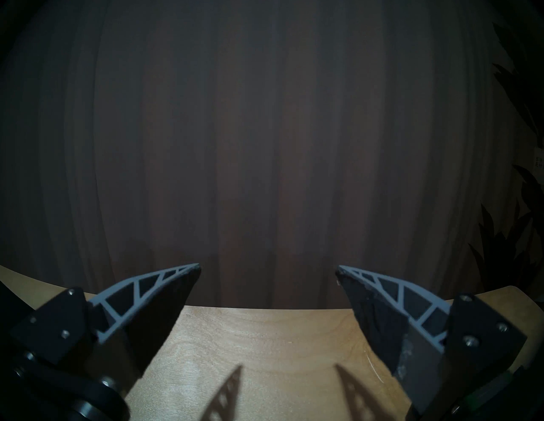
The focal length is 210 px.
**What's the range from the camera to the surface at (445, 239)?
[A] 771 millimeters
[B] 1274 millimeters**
[A] 771 millimeters

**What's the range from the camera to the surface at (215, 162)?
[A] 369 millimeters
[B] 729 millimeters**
[B] 729 millimeters

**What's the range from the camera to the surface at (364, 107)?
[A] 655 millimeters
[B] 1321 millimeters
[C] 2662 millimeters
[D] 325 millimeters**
[A] 655 millimeters

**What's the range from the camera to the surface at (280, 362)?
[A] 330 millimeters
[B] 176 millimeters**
[B] 176 millimeters

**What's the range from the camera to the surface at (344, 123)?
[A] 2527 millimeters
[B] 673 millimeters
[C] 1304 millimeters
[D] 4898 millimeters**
[B] 673 millimeters

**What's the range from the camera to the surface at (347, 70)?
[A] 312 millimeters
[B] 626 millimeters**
[B] 626 millimeters

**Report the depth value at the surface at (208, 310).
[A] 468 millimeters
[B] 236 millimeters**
[B] 236 millimeters

